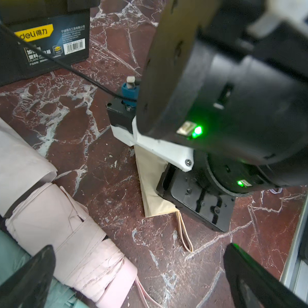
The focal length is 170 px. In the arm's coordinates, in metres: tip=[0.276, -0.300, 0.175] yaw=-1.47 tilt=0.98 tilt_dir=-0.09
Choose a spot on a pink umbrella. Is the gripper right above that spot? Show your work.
Pink umbrella: at (67, 226)
Spot straight below the gripper: (112, 250)
Error right in the picture ~ -0.053 m
Error up in the picture ~ 0.023 m
Picture right, in the arm's axes = (cos(yaw), sin(yaw)) = (cos(-1.47), sin(-1.47)) = (0.101, -0.995)
Picture up, in the arm's axes = (-sin(yaw), cos(yaw)) = (0.995, 0.101)
Move = error right * picture right + error up * picture up = -0.053 * (0.101, -0.995) + 0.023 * (0.995, 0.101) = (0.018, 0.055) m
Goal = tip + move = (0.276, -0.300) + (0.018, 0.055) = (0.294, -0.245) m
Distance to move = sqrt(0.018**2 + 0.055**2) = 0.058 m
Lined up (within 0.02 m)? 0.058 >= 0.02, so no
